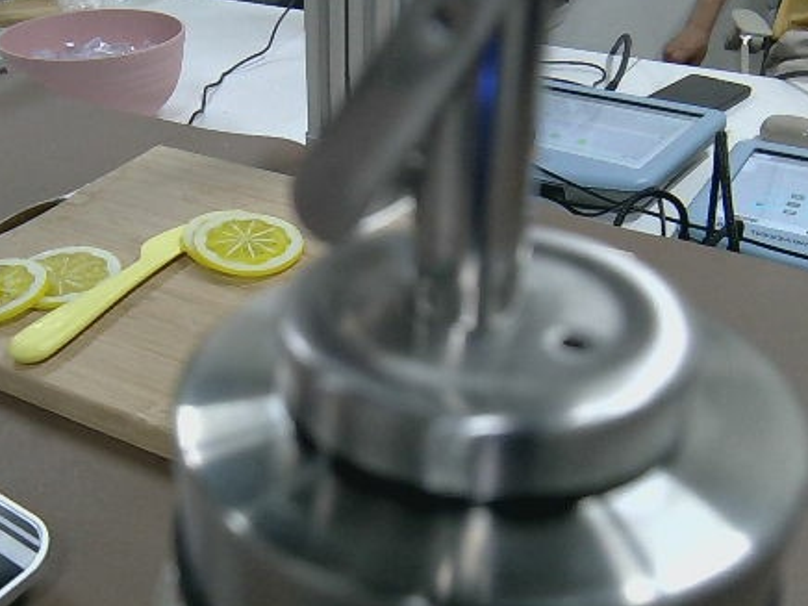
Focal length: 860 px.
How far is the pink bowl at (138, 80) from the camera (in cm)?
93.2
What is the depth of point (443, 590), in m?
0.14
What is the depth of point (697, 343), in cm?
17.1
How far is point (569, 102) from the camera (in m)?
0.91
